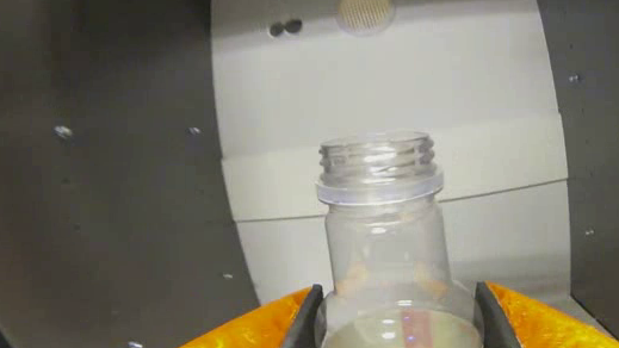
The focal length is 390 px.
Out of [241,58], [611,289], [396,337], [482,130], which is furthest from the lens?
[241,58]

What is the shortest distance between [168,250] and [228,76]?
8.01 inches

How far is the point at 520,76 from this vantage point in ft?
0.981

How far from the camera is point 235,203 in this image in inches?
15.41

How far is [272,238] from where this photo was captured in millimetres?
390

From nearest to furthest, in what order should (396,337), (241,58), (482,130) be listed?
(396,337) → (482,130) → (241,58)

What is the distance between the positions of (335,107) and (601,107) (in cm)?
23.5

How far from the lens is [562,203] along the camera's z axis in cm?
30.7

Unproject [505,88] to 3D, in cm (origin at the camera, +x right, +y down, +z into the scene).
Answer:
(17.9, -8.8, 30.5)

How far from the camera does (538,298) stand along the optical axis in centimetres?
33.2

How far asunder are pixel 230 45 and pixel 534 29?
1.020ft

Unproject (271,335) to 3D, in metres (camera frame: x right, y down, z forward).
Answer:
(-0.016, 0.062, 0.118)

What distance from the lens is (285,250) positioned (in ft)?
1.274

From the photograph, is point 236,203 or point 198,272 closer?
point 198,272

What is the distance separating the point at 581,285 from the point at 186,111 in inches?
16.82

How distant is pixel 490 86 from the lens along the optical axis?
0.309 m

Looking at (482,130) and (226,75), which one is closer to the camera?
(482,130)

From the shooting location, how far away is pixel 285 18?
352mm

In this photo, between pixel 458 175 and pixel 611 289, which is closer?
pixel 611 289

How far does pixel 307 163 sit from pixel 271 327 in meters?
0.252

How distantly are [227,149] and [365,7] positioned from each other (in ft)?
0.700

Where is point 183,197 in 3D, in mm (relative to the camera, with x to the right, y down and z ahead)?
(-111, 25, 317)

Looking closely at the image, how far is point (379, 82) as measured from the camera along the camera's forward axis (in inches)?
13.25
